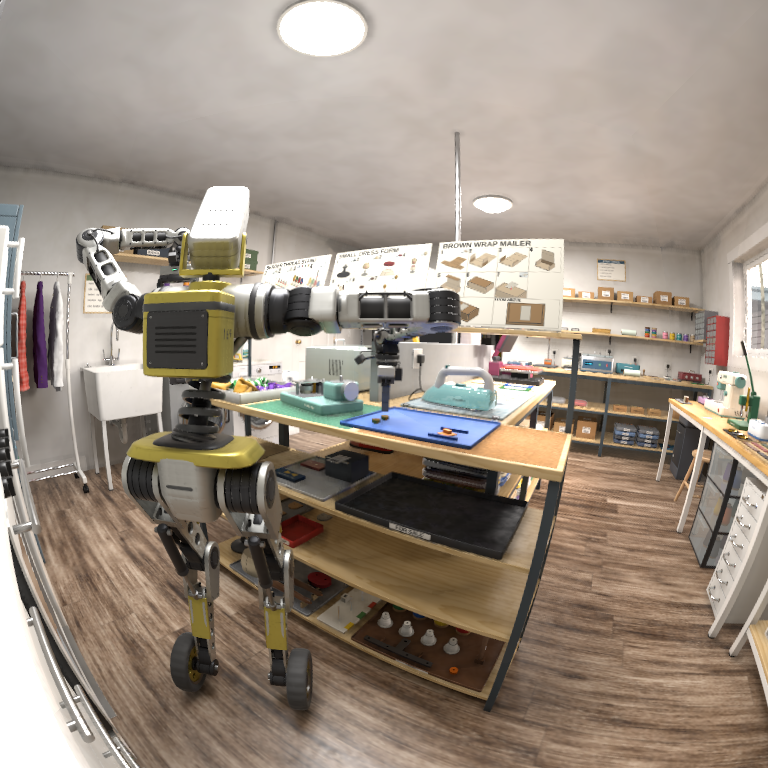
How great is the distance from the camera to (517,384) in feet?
6.978

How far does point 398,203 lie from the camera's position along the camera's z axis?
327.6 centimetres

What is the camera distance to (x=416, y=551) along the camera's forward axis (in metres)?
1.215

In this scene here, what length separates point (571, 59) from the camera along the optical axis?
3.345 ft

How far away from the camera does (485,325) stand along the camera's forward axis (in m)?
1.057

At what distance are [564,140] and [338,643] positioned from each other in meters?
2.874

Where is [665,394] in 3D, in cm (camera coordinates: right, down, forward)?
(330.7, 12.3, 342.9)

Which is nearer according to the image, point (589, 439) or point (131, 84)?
point (131, 84)

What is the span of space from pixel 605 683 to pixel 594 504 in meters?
1.688

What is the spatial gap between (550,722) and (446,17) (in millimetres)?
2523

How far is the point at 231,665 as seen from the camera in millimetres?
932

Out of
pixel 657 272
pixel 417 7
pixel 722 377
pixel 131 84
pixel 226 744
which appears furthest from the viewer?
pixel 657 272

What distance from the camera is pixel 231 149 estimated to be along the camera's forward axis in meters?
2.064

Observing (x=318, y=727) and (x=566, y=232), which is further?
(x=566, y=232)

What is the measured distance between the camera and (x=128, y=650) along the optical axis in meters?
0.851

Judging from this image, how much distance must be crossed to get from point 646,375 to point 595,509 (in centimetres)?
228.8

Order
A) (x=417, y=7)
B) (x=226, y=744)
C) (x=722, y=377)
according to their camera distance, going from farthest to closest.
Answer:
1. (x=722, y=377)
2. (x=417, y=7)
3. (x=226, y=744)

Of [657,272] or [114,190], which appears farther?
[657,272]

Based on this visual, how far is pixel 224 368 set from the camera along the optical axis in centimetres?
65.5

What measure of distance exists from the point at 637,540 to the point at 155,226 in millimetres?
4390

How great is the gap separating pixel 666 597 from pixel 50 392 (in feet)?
13.571

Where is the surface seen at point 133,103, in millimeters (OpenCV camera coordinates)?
(-1398, -1565, 1275)

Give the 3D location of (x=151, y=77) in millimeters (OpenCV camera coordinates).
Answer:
(-1164, -1534, 1109)
